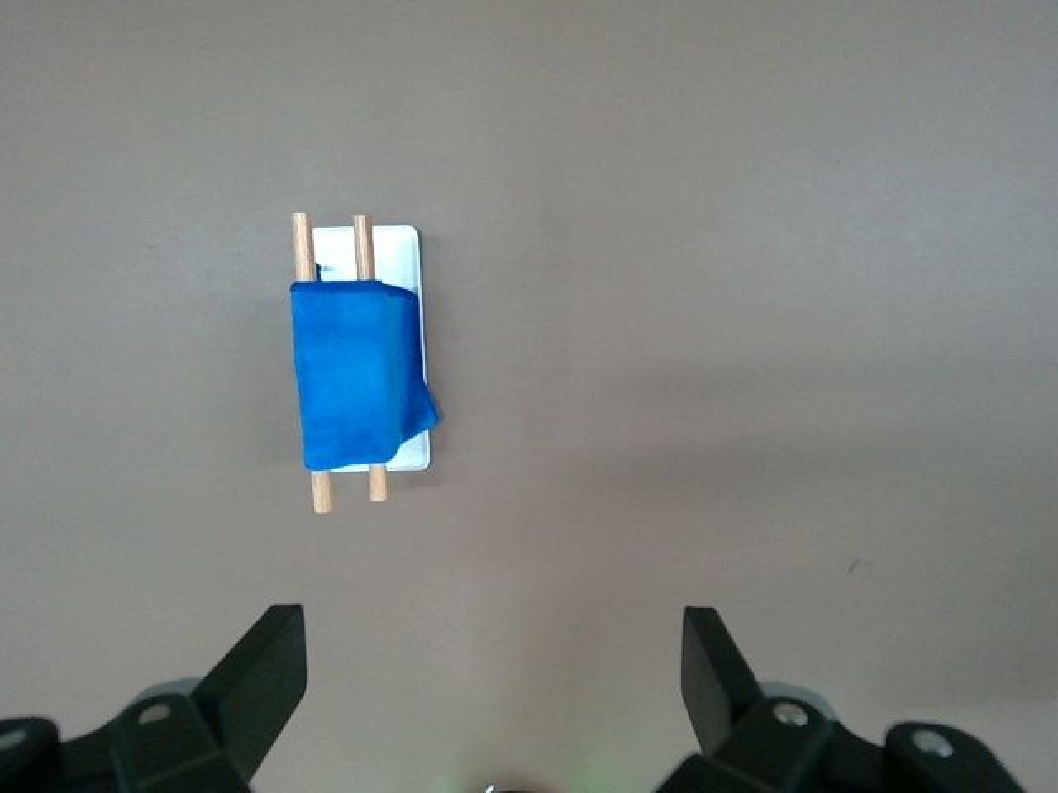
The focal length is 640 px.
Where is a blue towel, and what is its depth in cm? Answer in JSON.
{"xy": [366, 400], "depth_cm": 51.5}
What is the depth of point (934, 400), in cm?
66.1
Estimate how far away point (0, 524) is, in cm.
65.7
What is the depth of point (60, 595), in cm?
67.0
